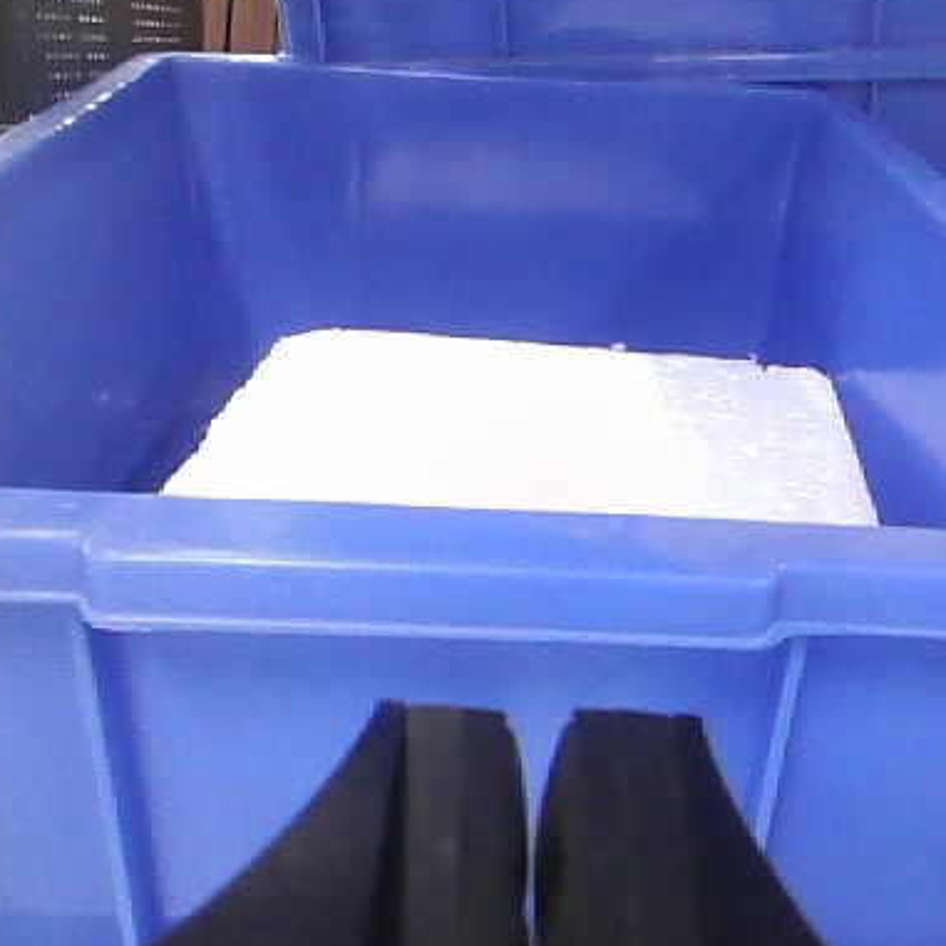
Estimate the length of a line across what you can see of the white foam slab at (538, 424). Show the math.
Actual size ≈ 25.8 cm
Edges: (223, 411), (850, 438)
Size in pixels = √((850 − 223)² + (438 − 411)²) = 628 px
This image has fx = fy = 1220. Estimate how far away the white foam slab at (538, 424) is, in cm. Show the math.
Distance = focal length × actual size ÷ size in pixels = 1220 × 25.8 ÷ 628 = 50.1 cm
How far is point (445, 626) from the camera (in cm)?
21.4
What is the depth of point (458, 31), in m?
0.634
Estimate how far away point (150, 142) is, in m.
0.578
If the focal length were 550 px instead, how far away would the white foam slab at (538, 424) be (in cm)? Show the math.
Distance = focal length × actual size ÷ size in pixels = 550 × 25.8 ÷ 628 = 22.6 cm
